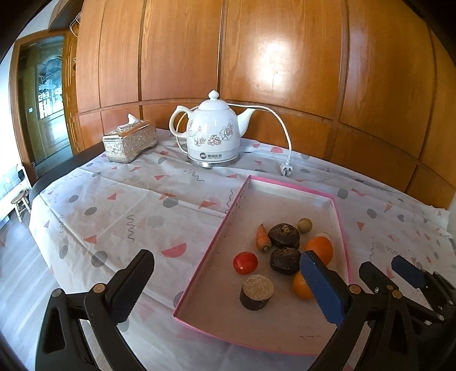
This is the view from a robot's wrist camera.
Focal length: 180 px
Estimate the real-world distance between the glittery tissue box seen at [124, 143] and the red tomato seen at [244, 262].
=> approx. 46.3 cm
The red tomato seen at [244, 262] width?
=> approx. 3.0 cm
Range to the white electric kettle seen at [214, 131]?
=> approx. 39.5 cm
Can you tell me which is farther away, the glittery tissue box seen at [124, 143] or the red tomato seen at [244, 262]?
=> the glittery tissue box
